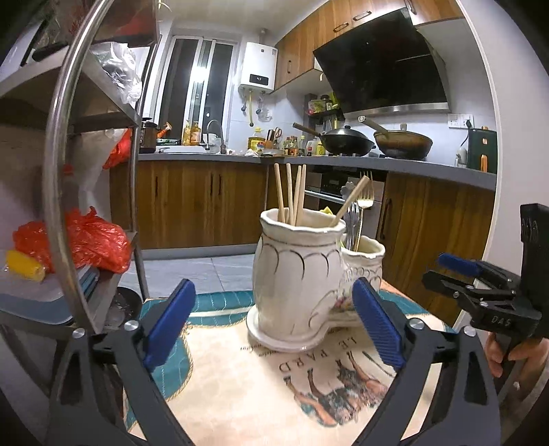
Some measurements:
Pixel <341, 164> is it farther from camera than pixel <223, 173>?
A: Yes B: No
B
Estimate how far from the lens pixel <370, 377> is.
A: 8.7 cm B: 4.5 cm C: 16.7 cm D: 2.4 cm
C
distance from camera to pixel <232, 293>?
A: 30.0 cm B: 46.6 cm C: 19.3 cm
A
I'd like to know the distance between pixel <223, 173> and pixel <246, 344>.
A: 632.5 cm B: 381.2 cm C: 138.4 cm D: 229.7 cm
C
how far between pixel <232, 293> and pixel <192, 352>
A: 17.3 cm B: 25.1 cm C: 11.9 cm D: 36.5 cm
C
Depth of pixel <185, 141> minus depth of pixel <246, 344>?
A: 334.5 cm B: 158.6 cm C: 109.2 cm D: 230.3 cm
B
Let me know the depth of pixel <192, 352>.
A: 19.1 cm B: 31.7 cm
A
